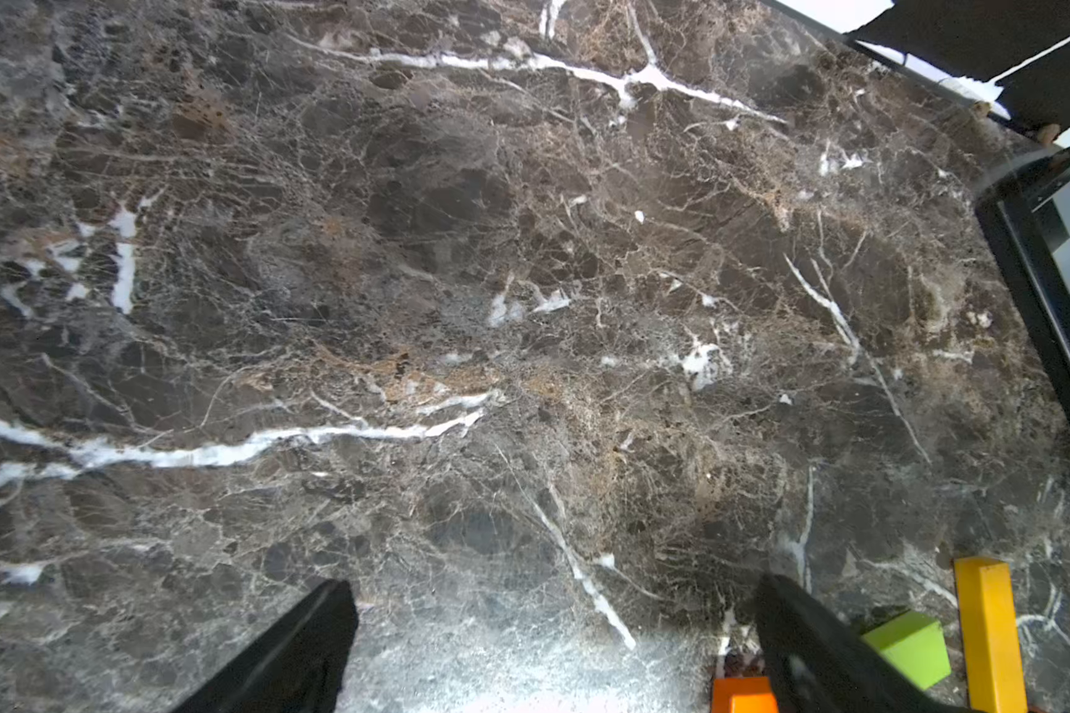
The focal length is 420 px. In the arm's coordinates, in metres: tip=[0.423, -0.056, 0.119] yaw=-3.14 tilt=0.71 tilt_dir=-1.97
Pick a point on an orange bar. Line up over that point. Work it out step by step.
Orange bar: at (980, 575)
Where the gripper would land: (479, 516)
Offset right in the picture ≈ 0.318 m
Offset up in the picture ≈ -0.050 m
Picture right, in the arm's axes = (cos(yaw), sin(yaw)) = (cos(-3.14), sin(-3.14)) = (-1.000, -0.002)
Picture up, in the arm's axes = (-sin(yaw), cos(yaw)) = (0.002, -1.000)
Move = offset right · picture right + offset up · picture up = 0.318 · (-1.000, -0.002) + (-0.050) · (0.002, -1.000) = (-0.318, 0.049) m
Target = tip + move = (0.423, -0.056) + (-0.318, 0.049) = (0.105, -0.007) m
Length of the move = √((-0.318)² + 0.049²) = 0.322 m
Lined up already (within 0.02 m)? 0.322 ≥ 0.02, so no
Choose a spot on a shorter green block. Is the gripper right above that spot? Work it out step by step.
Shorter green block: at (911, 641)
Where the gripper would land: (479, 516)
Offset right in the picture ≈ 0.248 m
Offset up in the picture ≈ -0.076 m
Picture right, in the arm's axes = (cos(yaw), sin(yaw)) = (cos(-3.14), sin(-3.14)) = (-1.000, -0.002)
Picture up, in the arm's axes = (-sin(yaw), cos(yaw)) = (0.002, -1.000)
Move = offset right · picture right + offset up · picture up = 0.248 · (-1.000, -0.002) + (-0.076) · (0.002, -1.000) = (-0.248, 0.076) m
Target = tip + move = (0.423, -0.056) + (-0.248, 0.076) = (0.175, 0.020) m
Length of the move = √((-0.248)² + 0.076²) = 0.259 m
Lined up (within 0.02 m)? 0.259 ≥ 0.02, so no
